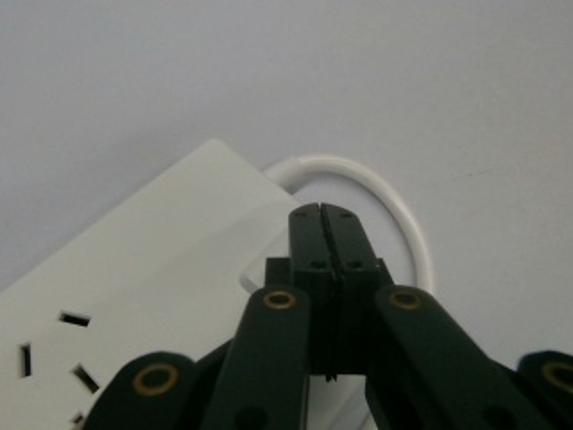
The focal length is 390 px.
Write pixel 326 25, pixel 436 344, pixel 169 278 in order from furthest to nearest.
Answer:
pixel 326 25 → pixel 169 278 → pixel 436 344

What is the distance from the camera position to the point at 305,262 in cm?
8.1

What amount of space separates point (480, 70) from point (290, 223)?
6.64 inches

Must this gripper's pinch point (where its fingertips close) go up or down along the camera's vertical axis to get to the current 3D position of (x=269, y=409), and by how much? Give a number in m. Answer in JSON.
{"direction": "down", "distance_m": 0.017}

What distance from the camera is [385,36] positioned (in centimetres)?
21.4

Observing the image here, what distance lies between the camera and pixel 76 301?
102mm

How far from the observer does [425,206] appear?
16.2 cm

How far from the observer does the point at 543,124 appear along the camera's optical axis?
0.20m

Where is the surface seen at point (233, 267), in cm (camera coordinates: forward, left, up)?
(11.2, 1.5, -1.5)

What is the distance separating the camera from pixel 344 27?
0.21 m

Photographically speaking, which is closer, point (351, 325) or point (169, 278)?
point (351, 325)

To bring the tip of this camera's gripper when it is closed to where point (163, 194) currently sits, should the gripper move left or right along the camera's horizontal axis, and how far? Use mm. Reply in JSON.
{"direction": "left", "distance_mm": 46}

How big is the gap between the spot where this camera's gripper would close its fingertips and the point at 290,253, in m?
0.03

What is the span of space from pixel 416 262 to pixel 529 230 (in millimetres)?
56

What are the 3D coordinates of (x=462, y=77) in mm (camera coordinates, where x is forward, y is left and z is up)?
(205, -93, 72)

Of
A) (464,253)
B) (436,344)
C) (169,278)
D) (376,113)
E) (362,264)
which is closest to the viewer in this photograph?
(436,344)

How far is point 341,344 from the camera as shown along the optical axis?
0.08 meters

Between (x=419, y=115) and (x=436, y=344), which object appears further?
(x=419, y=115)

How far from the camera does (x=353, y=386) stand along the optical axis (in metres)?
0.08

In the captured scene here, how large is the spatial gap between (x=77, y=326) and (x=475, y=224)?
0.15 meters

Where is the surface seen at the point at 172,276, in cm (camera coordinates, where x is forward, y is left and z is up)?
(10.8, 3.2, -1.7)

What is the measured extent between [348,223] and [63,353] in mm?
78

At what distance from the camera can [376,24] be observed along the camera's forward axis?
0.22 meters

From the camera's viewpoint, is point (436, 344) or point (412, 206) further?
point (412, 206)

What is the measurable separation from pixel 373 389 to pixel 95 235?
8.6 centimetres

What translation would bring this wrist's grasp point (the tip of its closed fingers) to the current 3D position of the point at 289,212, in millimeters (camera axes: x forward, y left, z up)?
(10, 7, 8)

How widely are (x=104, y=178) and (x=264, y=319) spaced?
4.41 inches
